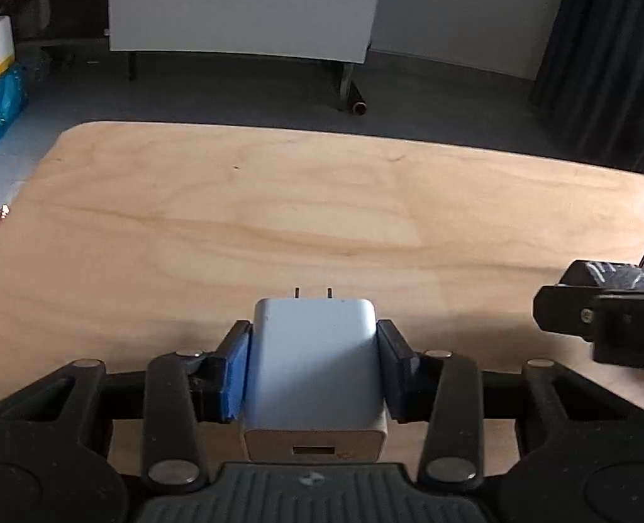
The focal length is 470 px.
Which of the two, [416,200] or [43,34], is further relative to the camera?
[43,34]

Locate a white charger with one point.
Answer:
[314, 359]

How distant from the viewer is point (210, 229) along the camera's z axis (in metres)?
0.237

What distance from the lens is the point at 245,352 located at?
131mm

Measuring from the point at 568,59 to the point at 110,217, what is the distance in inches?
59.34

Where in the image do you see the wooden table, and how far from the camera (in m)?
(292, 210), 0.258 m

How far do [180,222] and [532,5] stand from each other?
1.603 meters

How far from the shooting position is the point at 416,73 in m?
1.520

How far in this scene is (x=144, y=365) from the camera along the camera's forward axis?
0.172m

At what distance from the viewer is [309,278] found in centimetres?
22.3

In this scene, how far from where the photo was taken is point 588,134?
118.8 centimetres

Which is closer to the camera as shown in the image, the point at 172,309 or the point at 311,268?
the point at 172,309

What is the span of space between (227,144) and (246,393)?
0.693 ft

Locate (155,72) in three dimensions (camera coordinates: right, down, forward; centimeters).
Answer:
(-50.1, -56.0, 126.8)

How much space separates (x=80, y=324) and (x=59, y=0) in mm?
1400

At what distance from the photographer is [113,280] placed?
20.1 cm

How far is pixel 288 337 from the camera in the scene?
0.447 feet

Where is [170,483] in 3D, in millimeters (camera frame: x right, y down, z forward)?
(-21, 32, 60)

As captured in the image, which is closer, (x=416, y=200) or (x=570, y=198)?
(x=416, y=200)
